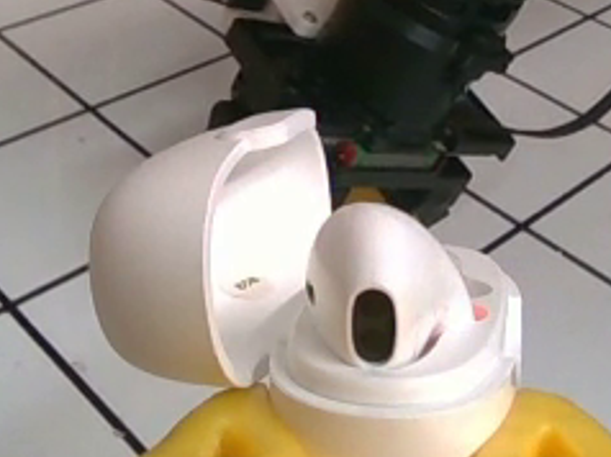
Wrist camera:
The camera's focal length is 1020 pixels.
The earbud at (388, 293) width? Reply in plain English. From the image, the width of the earbud at (388, 293) is estimated at 1.2 centimeters.
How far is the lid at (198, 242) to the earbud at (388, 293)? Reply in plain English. The real-world distance between the lid at (198, 242) and the earbud at (388, 293) is approximately 1.6 centimeters.
